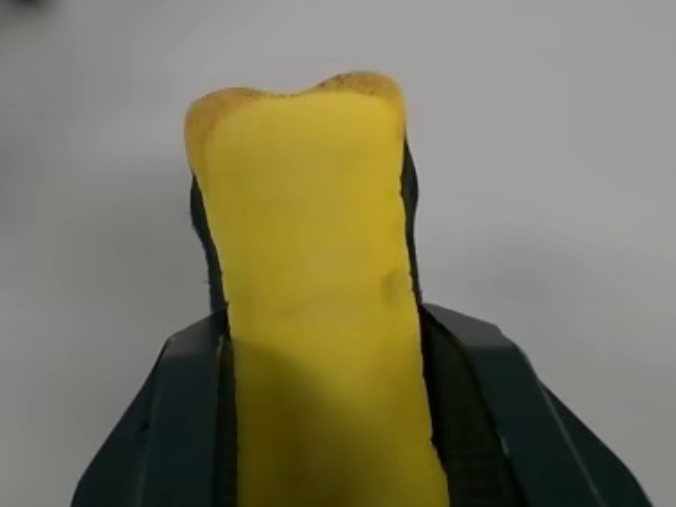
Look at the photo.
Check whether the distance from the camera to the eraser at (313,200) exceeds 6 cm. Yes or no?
yes
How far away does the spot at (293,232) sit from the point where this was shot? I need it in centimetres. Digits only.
9.0
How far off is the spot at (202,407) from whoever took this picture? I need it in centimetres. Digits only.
7.2
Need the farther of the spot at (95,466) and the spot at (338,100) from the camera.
spot at (338,100)
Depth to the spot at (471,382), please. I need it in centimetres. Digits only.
7.8
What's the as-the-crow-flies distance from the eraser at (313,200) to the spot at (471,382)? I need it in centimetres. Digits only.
3.0
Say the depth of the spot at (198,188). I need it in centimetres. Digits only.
9.6
